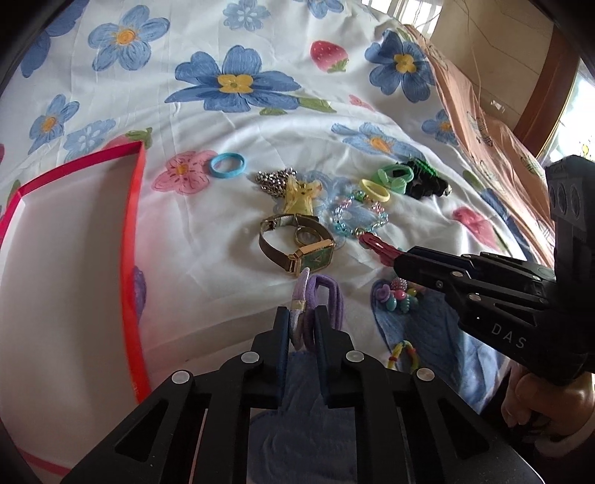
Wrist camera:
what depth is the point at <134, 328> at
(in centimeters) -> approximately 11 centimeters
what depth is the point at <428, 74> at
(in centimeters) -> approximately 50 centimeters
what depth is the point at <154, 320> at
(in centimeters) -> approximately 13 centimeters
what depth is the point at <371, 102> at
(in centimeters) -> approximately 54 centimeters
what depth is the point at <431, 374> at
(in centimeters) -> approximately 6 centimeters
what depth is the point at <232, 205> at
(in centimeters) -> approximately 19 centimeters
